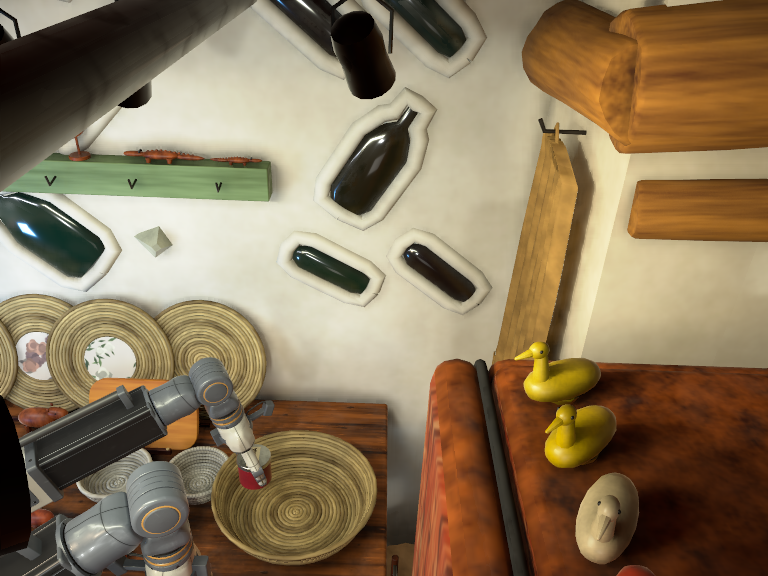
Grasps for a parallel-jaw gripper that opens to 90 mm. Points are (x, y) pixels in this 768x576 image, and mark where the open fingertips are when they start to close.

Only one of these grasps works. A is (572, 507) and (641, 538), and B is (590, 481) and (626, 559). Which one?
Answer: A

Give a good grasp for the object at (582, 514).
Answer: [[569, 499], [647, 537]]

